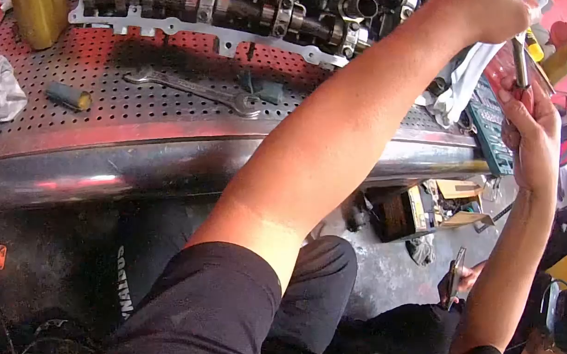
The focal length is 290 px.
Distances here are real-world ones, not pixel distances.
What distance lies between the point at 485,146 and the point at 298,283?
0.542 meters

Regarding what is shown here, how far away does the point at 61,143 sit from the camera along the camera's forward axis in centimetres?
24.8

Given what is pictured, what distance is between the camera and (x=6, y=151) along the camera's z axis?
0.212m

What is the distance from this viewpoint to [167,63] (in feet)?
1.171

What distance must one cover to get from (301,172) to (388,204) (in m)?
0.964

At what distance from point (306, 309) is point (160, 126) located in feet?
1.451

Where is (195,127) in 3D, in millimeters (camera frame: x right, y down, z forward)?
(-100, -58, 317)

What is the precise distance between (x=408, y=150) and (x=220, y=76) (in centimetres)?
33.0

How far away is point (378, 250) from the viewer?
112.5 centimetres

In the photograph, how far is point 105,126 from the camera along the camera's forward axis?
0.915ft

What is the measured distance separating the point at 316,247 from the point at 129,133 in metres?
0.457

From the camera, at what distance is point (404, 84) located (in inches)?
7.35

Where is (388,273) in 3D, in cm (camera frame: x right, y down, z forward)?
(45.3, 39.5, 109.8)

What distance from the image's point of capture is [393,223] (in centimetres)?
108.8

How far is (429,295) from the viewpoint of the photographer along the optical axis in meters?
1.112

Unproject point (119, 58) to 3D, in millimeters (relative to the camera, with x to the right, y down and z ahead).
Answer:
(-226, -176, 333)

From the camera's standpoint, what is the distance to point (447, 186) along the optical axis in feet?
3.964
